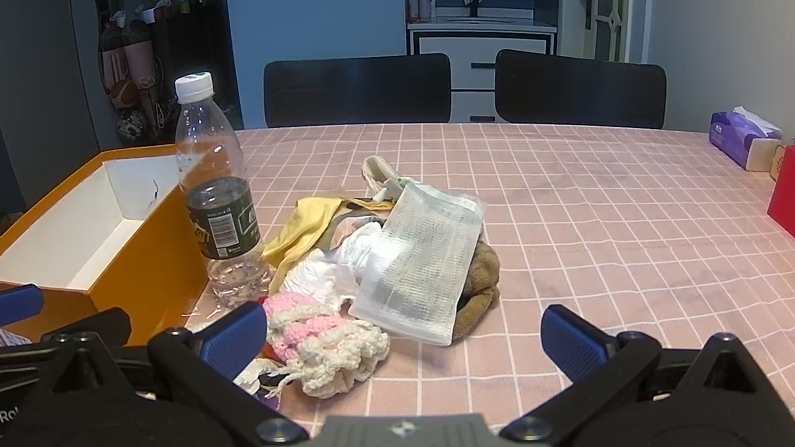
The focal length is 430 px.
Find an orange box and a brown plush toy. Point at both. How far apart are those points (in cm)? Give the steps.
Orange box: pixel (110, 238), depth ≈ 51.1 cm
Brown plush toy: pixel (480, 290), depth ≈ 38.5 cm
Gap in the image plane ≈ 49.9 cm
Depth gap = 51.1 - 38.5 = 12.6 cm
Straight-line distance = √(gap in the image plane² + depth gap²) = √(49.9² + 12.6²) = 51.5 cm
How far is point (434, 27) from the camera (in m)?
2.032
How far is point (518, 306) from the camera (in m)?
0.396
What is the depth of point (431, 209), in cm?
39.4
